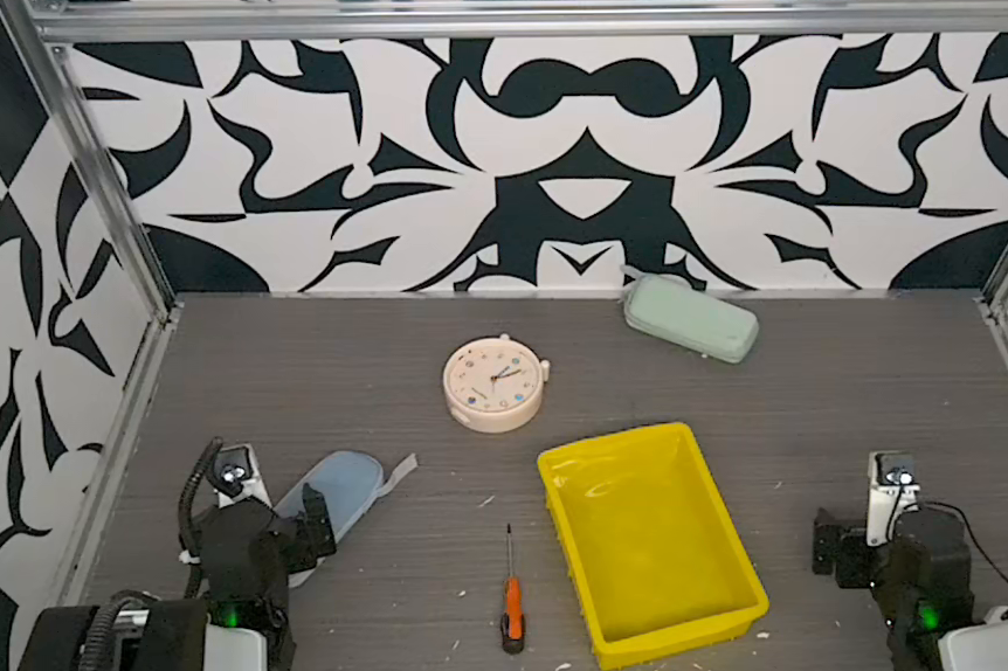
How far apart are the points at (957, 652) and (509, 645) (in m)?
0.421
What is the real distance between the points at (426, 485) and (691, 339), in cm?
40.1
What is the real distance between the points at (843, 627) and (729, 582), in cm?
14.7
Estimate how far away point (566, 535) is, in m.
0.920
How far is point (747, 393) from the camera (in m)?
1.150
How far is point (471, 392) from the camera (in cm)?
109.6
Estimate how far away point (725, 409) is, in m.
1.129
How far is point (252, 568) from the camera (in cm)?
73.1
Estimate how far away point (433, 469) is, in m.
1.052
